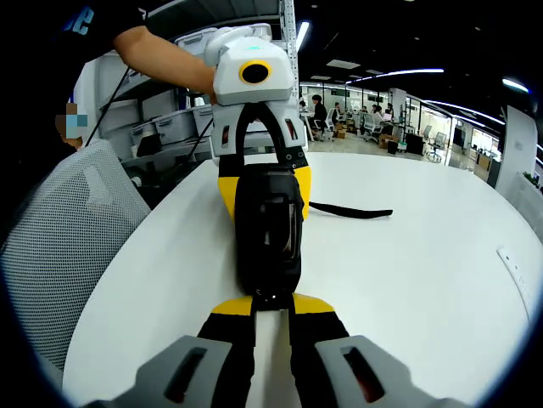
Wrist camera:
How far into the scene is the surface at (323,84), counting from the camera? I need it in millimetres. 4758 millimetres, roughly.
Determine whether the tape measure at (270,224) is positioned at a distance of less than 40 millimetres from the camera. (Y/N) N
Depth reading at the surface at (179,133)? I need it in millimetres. Close to 1076 millimetres.
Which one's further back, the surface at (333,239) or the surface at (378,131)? That's the surface at (378,131).
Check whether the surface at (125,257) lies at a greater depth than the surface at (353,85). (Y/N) N
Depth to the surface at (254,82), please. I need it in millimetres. Estimated at 122 millimetres.
